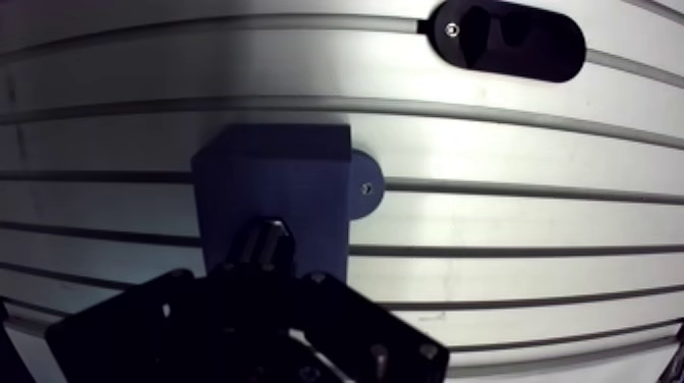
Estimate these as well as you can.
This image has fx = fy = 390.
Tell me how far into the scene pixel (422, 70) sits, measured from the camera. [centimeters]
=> Estimated at 21.8 cm.
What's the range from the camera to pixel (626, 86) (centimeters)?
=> Looks like 21.2 cm.
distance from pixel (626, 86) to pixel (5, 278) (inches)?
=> That's roughly 23.3 in.
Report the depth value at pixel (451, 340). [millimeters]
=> 305 mm.
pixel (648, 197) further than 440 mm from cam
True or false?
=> False
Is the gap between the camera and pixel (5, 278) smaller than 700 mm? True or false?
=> True
